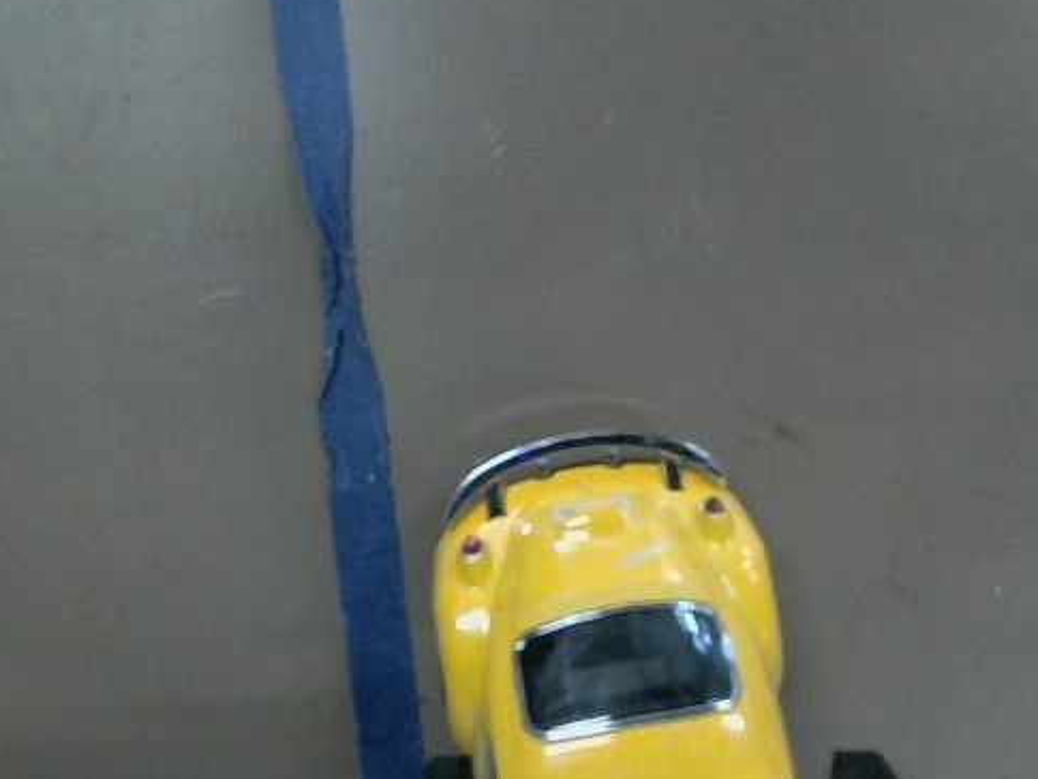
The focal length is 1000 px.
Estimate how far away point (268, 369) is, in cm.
15.0
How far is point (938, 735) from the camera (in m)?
0.163
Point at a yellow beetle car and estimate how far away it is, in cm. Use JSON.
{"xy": [606, 598], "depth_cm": 12.3}
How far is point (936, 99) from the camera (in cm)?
15.4
